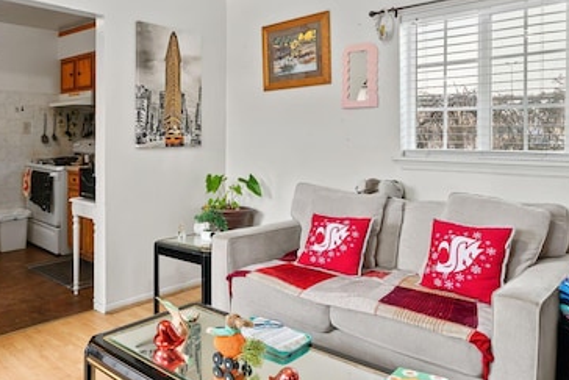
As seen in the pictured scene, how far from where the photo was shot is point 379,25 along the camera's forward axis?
125 inches

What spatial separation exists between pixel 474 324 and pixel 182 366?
1140 mm

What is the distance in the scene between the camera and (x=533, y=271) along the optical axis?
223 cm

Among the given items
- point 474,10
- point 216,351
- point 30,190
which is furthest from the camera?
point 30,190

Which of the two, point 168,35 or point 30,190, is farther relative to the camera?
point 30,190

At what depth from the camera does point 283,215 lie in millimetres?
3829

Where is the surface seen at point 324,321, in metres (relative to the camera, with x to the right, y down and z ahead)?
(0.17, 0.61, 2.38)

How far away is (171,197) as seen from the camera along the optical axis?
3702 millimetres

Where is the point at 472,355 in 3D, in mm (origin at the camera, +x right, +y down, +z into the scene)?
(686, 606, 1960)

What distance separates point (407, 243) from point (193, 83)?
204 centimetres

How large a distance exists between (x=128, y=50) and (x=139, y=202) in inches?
43.6

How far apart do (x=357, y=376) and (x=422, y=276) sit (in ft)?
2.93

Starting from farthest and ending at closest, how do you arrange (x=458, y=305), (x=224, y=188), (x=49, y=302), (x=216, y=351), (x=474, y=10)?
(x=224, y=188)
(x=49, y=302)
(x=474, y=10)
(x=458, y=305)
(x=216, y=351)

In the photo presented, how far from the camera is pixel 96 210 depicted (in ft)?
10.9

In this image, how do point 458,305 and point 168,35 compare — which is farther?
point 168,35

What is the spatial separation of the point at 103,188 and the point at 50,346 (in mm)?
1048

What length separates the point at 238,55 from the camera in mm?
3969

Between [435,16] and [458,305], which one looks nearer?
[458,305]

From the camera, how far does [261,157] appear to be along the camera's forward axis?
3899 millimetres

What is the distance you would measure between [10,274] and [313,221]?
2.83 m

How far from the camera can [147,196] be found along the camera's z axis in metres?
3.53

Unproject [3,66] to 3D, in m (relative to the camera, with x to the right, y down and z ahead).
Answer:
(-3.03, -1.33, 4.80)

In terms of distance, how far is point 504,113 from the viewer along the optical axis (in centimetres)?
282
